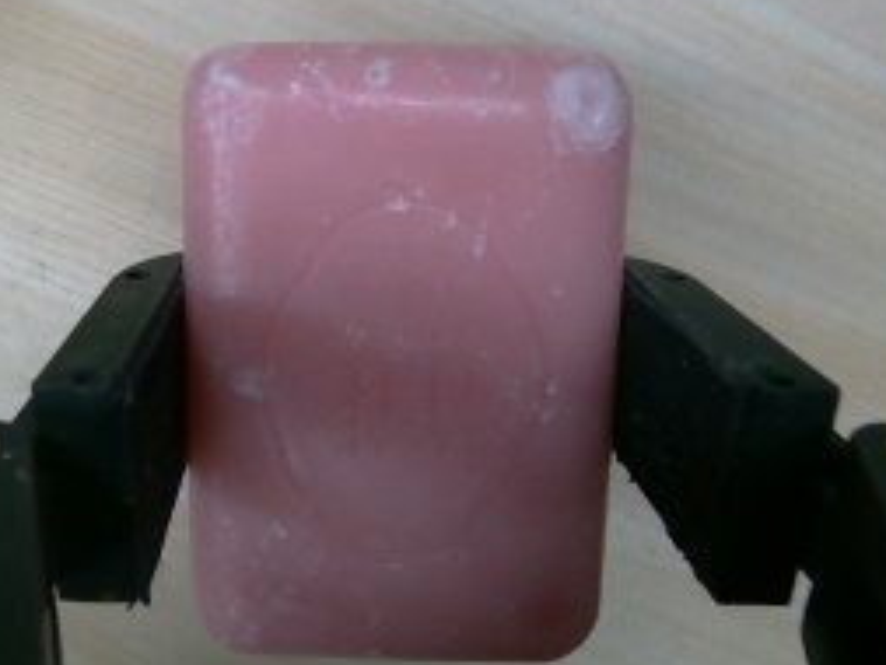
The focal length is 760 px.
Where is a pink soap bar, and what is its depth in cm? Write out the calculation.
Position in the image: (407, 169)
Endpoints: (190, 353), (611, 353)
Span in the image = 611 - 190 = 421 px
Physical span ≈ 4.7 cm
Distance = focal length · physical span / span in the image = 760 · 4.7 / 421 = 8.5 cm
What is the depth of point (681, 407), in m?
0.078
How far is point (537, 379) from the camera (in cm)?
8.2
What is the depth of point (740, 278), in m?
0.138
